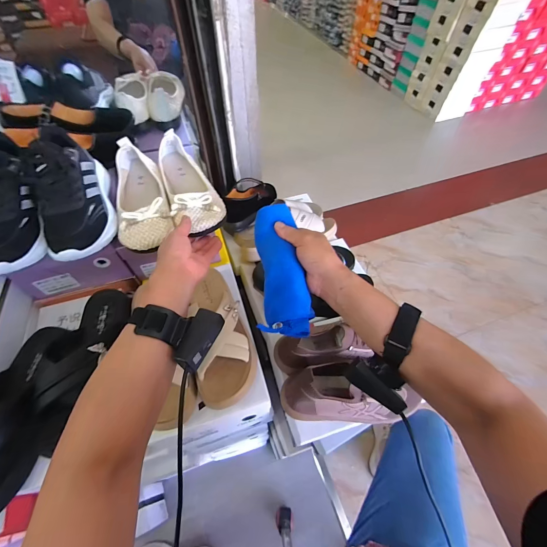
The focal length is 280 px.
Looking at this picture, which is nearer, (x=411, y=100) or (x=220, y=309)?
(x=220, y=309)

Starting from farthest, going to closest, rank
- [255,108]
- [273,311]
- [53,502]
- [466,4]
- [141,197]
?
1. [466,4]
2. [255,108]
3. [141,197]
4. [273,311]
5. [53,502]

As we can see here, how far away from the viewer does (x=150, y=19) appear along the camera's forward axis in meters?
1.013

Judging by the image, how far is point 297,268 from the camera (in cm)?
37.6

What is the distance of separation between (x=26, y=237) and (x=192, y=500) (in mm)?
872

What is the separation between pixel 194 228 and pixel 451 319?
1.255 m

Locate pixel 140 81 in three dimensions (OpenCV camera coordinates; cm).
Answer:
(-36.5, -52.5, 75.8)

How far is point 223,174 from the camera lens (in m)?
0.711

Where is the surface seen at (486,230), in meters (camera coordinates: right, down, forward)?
(1.162, -0.234, 1.524)

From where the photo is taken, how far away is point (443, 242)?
4.509ft

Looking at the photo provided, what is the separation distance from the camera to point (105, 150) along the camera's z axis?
544 millimetres

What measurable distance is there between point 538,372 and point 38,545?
1.493 m

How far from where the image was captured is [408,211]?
1758 mm

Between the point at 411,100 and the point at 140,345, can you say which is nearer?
the point at 140,345

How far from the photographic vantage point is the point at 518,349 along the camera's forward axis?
1158 millimetres

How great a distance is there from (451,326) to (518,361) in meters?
0.265

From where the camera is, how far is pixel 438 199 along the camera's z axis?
1752mm

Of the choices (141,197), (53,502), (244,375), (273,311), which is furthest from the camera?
(141,197)

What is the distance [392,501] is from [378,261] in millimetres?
1078

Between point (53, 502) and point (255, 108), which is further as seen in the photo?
point (255, 108)

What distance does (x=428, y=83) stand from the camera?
6.985ft

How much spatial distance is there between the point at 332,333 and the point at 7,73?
2.650 feet

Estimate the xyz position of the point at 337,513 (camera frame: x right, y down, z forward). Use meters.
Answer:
(0.190, 0.710, 0.825)
